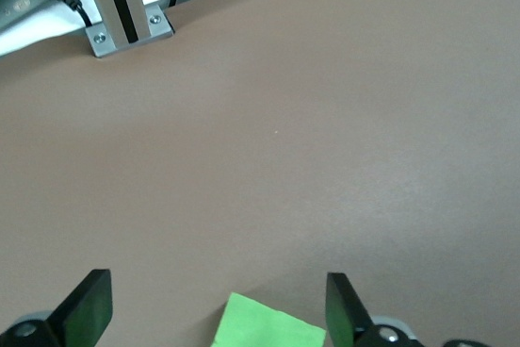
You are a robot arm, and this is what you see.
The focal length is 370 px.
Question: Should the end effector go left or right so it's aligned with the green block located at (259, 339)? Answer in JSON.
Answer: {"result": "right"}

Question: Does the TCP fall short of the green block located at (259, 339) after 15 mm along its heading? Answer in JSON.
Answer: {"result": true}

